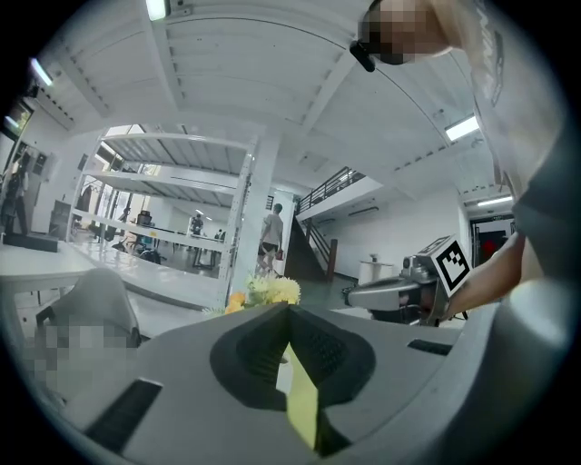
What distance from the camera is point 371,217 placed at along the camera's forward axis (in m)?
4.166

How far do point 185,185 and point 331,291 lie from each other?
10.030 ft

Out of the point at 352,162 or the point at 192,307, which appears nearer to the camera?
the point at 192,307

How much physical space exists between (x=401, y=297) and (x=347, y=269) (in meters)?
5.138

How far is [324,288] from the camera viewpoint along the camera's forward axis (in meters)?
2.961

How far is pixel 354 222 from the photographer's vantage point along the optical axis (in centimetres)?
486.8

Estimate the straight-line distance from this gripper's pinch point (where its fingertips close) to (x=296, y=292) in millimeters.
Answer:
220

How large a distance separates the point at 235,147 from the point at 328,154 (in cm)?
151.2

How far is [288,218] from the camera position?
3.805m

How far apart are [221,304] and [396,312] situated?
1.053 meters

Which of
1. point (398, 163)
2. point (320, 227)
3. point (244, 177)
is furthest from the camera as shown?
point (320, 227)

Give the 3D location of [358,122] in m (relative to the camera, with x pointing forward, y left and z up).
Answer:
(1.492, -0.939, 1.532)

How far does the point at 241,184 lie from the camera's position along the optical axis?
38.80 inches

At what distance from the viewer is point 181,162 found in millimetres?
1271

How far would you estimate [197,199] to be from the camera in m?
1.334

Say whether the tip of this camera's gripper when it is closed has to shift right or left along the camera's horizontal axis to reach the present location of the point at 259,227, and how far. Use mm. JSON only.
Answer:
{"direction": "left", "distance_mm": 352}

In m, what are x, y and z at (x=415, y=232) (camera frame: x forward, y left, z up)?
(2.762, -3.152, -0.031)

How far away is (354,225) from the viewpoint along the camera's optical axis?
4.834 m

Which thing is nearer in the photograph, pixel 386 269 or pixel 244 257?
pixel 244 257

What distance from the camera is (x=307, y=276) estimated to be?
394.1 cm

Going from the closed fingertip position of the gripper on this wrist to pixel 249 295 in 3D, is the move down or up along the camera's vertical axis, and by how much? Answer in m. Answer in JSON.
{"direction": "down", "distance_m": 0.075}

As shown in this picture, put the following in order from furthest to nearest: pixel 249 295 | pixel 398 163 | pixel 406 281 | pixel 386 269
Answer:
pixel 386 269
pixel 398 163
pixel 249 295
pixel 406 281

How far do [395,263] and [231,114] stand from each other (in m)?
4.717

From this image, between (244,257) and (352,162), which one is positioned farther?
(352,162)

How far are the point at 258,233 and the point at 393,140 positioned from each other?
242.6cm

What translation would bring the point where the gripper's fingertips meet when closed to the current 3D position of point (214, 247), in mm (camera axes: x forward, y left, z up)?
(791, 551, -59)

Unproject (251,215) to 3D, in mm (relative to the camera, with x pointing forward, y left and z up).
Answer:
(1449, 422, 175)
